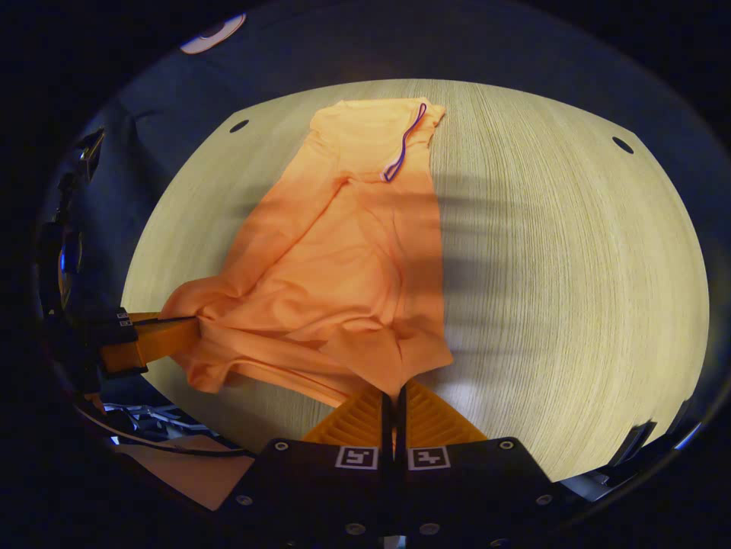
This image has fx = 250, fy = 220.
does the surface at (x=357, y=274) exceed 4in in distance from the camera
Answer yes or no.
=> yes
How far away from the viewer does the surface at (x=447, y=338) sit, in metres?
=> That's 0.173m.
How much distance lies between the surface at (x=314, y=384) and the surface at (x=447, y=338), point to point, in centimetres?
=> Approximately 11.1cm.
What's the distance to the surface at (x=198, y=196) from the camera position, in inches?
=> Depth: 13.6in.
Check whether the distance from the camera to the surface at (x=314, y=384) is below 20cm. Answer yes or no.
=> yes
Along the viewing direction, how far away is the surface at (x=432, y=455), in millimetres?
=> 59mm or so.
